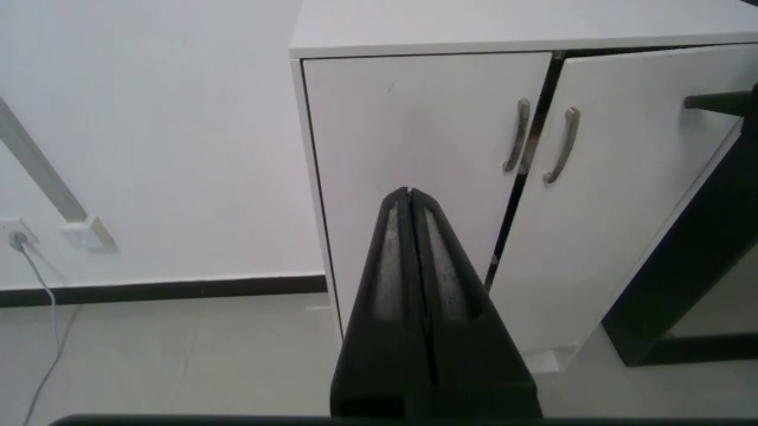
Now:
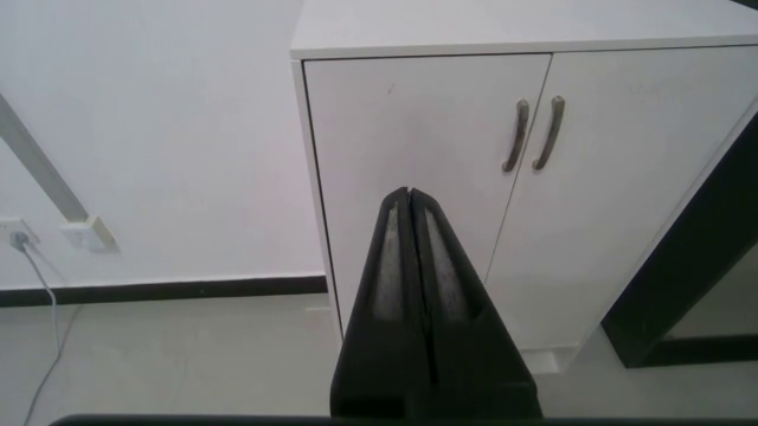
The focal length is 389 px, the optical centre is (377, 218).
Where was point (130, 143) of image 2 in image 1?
[129, 143]
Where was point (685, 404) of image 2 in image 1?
[685, 403]
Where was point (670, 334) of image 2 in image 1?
[670, 333]
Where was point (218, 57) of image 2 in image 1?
[217, 56]
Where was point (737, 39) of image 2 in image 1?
[738, 38]
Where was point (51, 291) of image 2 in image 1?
[50, 291]
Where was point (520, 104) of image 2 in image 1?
[521, 103]
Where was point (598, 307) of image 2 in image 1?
[598, 306]
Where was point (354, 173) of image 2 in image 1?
[354, 173]
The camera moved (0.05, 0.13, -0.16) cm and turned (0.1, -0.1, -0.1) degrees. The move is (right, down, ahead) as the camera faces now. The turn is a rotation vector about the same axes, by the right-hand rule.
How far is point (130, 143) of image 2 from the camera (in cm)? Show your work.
In image 1: (129, 143)
Lens distortion: small
With the camera's turn undone = (129, 143) rotated by (-0.1, 0.1, 0.1) degrees = (130, 143)
Disparity in x = 130 − 130 = 0 px, too small to triangulate
Depth ≈ 69.3 cm
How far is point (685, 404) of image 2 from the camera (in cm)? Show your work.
In image 1: (685, 403)
Lens distortion: small
With the camera's turn undone = (685, 403) rotated by (-0.1, 0.1, 0.1) degrees = (686, 405)
Disparity in x = 686 − 685 = 1 px, too small to triangulate
Depth ≈ 83.6 cm
